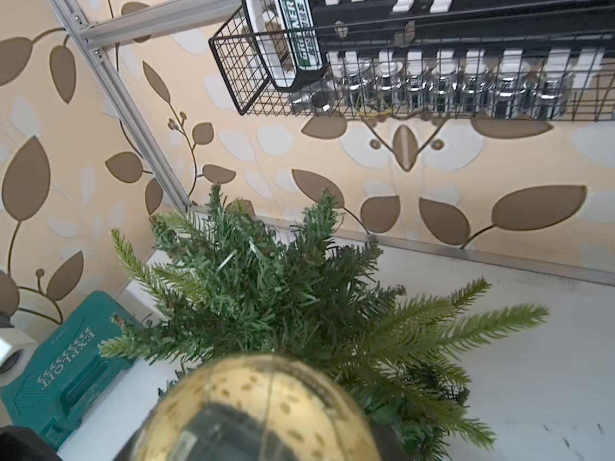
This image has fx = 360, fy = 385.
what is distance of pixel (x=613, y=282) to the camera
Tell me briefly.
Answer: 547 mm or so.
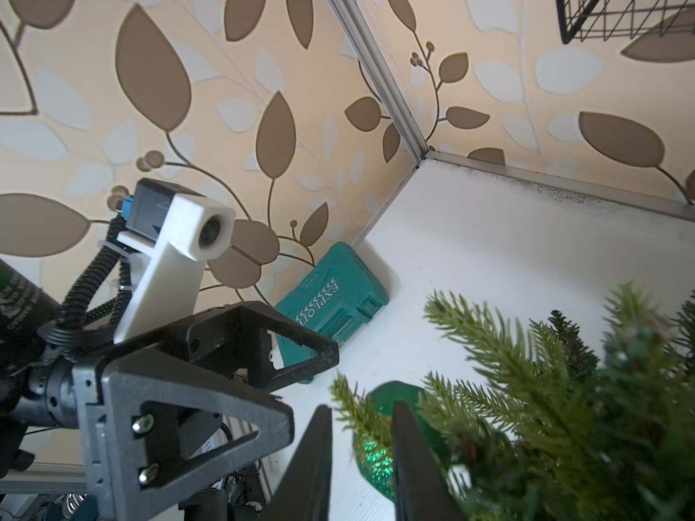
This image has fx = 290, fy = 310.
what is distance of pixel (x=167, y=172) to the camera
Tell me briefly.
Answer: 523 mm or so.
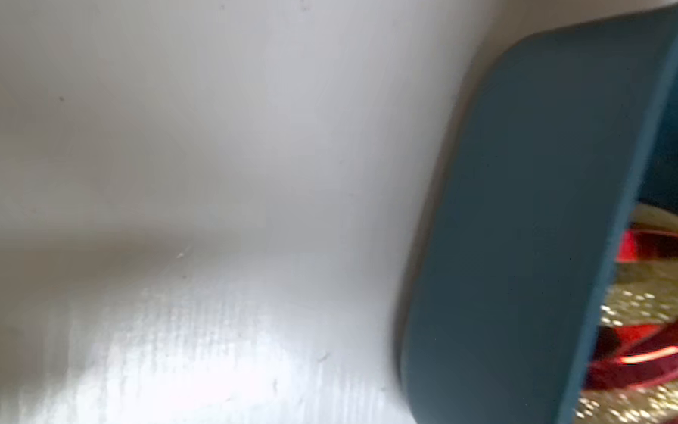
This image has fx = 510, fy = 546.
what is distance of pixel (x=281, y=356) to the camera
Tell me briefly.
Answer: 147 mm or so.
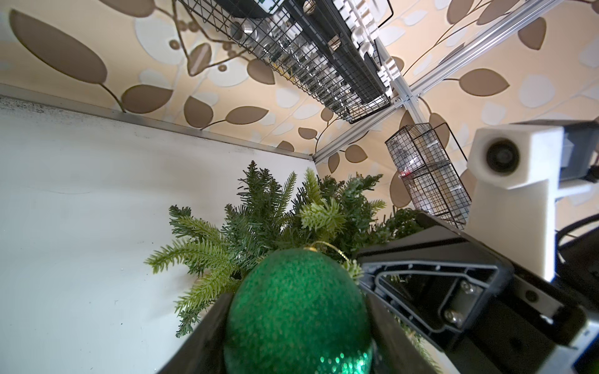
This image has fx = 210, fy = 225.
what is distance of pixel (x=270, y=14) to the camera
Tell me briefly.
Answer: 223 mm or so.
